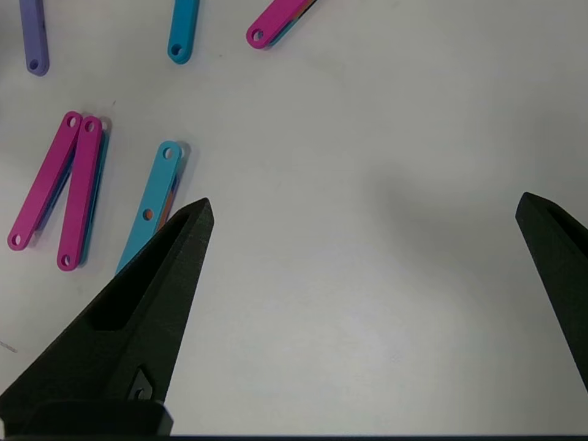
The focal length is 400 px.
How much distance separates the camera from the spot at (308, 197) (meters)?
Approx. 0.288 meters.
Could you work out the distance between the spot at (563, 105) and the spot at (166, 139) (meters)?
Approx. 0.290 meters.
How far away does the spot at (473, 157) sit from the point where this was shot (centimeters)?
Approx. 25.1 centimeters.
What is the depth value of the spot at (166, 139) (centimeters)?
Approx. 33.5 centimeters.
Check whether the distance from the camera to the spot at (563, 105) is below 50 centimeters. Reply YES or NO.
YES.
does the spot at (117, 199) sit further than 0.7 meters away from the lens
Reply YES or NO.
NO.
